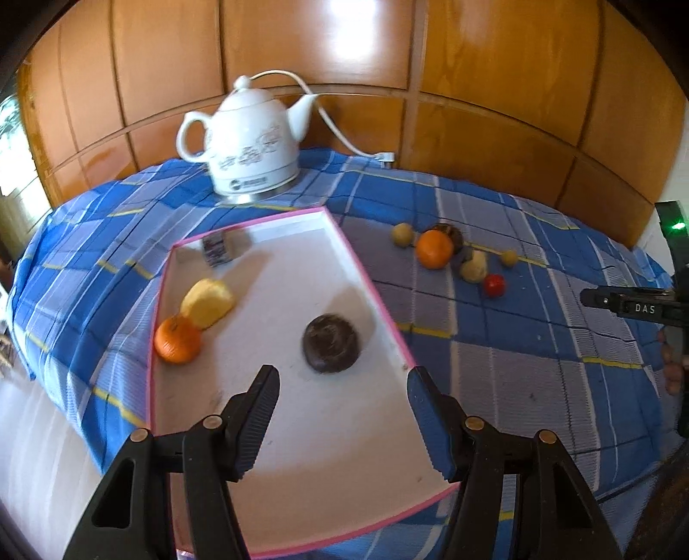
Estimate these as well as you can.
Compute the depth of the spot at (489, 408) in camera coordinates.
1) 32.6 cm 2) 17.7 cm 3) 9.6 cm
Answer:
2
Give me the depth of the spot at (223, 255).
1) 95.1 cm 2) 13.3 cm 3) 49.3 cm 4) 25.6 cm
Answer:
4
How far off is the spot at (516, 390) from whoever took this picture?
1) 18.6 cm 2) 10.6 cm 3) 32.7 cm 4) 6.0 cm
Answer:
1
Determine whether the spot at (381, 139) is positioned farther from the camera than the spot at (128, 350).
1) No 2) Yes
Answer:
2
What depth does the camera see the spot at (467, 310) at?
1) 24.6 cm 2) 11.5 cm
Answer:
1
